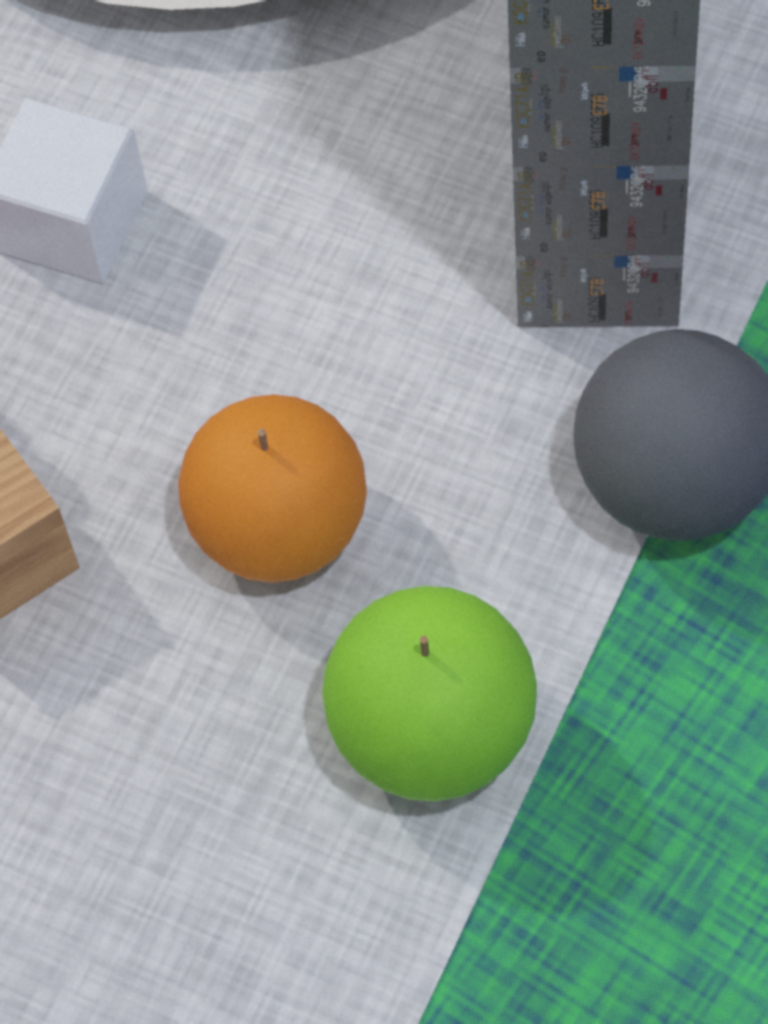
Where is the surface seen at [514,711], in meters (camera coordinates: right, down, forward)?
(0.039, 0.059, 0.878)

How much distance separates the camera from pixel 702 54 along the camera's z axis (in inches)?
40.69

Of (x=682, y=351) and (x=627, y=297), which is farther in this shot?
(x=627, y=297)

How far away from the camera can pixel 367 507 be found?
962 millimetres

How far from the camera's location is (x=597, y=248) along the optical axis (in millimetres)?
942

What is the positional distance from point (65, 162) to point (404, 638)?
0.218m

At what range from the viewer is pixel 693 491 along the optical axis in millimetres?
902

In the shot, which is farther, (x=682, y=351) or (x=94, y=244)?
(x=94, y=244)

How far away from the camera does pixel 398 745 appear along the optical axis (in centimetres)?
87.1

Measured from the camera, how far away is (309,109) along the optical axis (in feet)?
3.387

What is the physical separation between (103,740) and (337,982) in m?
0.110

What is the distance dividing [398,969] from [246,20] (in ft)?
1.167

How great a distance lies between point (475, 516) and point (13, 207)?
0.185m

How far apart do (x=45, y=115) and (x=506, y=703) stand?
0.878ft

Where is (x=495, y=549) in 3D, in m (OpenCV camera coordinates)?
(0.036, 0.012, 0.952)

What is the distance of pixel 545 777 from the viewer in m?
0.918

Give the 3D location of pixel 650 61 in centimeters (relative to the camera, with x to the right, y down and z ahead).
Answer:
(7.7, -13.0, 84.9)

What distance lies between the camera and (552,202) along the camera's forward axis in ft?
3.012

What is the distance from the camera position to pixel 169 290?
3.290 ft

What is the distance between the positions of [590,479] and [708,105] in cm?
17.4
